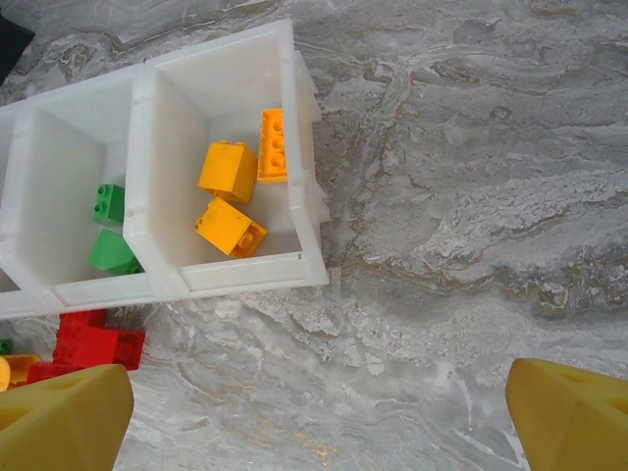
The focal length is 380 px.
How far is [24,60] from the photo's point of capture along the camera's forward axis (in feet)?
1.544

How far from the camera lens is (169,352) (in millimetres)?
318

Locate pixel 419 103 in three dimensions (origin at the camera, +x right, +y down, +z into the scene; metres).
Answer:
(0.083, -0.106, 0.306)

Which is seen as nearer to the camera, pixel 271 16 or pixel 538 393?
pixel 538 393

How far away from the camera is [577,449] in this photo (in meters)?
0.070

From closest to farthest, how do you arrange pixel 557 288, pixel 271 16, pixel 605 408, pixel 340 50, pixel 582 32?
pixel 605 408
pixel 557 288
pixel 582 32
pixel 340 50
pixel 271 16

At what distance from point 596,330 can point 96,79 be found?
0.403 metres

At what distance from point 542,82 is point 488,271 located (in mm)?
148

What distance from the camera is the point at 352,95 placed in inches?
12.81

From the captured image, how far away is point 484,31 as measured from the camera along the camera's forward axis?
0.304m

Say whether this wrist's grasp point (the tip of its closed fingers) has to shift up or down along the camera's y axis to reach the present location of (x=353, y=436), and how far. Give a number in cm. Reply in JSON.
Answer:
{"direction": "down", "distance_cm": 10.3}

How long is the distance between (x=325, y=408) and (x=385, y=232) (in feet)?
0.443

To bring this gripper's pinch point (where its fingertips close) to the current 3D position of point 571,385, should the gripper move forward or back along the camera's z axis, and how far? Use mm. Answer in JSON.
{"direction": "back", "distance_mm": 19}

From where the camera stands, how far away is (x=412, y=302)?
272 millimetres

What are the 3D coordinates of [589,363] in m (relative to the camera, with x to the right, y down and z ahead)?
(0.168, 0.079, 0.233)

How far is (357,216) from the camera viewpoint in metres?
0.299

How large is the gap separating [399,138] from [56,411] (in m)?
0.283

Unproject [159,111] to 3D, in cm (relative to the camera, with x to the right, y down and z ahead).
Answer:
(-11.7, -9.4, 28.7)

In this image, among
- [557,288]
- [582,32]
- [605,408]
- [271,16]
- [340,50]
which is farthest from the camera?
[271,16]

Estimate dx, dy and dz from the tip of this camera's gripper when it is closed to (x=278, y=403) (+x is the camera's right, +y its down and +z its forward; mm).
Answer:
(-29, 89, 189)

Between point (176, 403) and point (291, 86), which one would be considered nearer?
point (291, 86)

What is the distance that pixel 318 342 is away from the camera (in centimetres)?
28.4

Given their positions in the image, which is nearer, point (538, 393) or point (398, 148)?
point (538, 393)

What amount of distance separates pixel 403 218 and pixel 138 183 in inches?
7.58

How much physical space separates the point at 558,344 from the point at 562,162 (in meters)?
0.124

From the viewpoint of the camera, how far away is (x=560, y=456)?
7.5cm

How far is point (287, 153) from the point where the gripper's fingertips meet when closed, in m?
0.173
